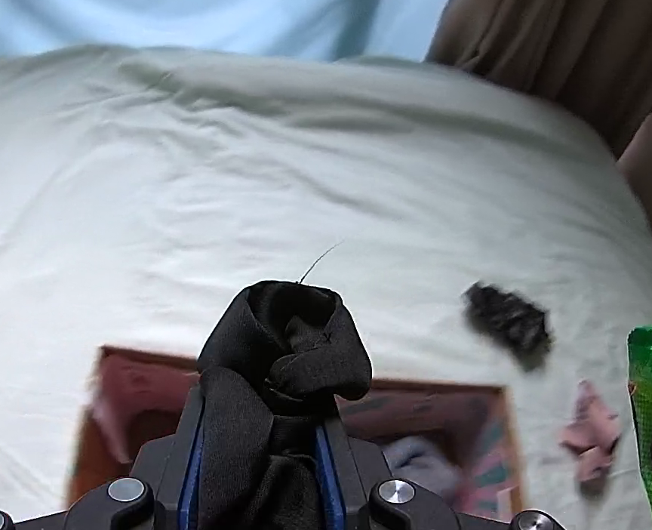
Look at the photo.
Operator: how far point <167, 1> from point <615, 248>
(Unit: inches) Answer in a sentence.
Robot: The distance is about 34.7 in.
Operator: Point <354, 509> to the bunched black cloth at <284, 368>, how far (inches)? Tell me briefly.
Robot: Straight line: 1.6 in.
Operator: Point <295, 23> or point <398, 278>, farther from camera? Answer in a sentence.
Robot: My answer is point <295, 23>.
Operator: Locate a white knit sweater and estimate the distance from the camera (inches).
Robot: I can't spot any white knit sweater.
